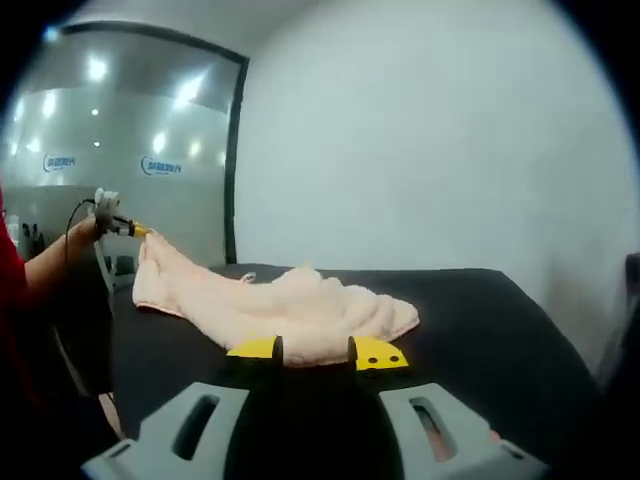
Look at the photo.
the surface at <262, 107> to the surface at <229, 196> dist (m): 0.574
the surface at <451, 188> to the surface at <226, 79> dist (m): 1.564
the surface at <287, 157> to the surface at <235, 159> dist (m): 0.482
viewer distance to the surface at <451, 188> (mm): 508
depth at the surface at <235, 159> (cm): 118.5
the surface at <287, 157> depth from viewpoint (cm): 91.3
